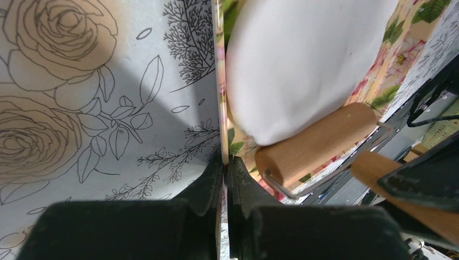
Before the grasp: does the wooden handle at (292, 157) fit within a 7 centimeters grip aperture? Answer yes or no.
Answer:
yes
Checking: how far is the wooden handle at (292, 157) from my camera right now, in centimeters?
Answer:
15.6 centimeters
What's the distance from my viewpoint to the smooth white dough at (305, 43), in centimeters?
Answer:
12.3 centimeters
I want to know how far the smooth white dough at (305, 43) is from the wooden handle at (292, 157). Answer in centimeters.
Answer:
7.2 centimeters
